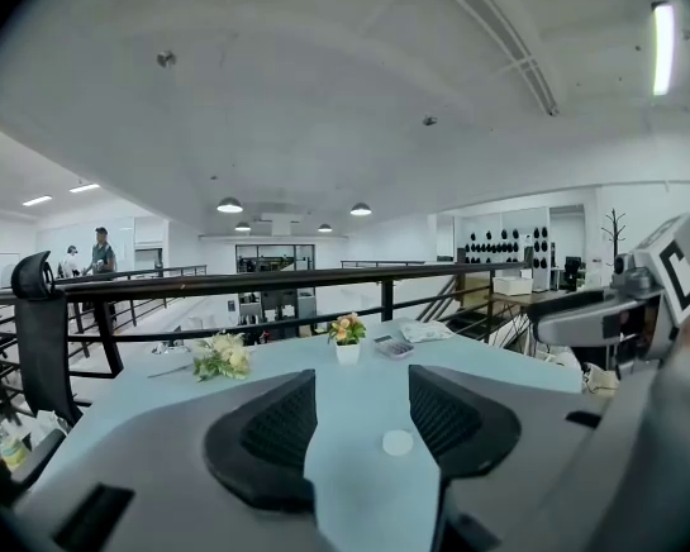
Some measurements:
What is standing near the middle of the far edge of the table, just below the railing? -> It's a small white pot with orange and yellow flowers.
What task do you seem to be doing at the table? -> Reaching for a small round white object
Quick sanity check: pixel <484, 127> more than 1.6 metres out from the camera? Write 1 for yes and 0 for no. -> 1
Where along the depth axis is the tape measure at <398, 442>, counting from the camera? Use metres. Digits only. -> 0.26
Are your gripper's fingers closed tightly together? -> No, they're apart.
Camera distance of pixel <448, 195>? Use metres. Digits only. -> 3.42
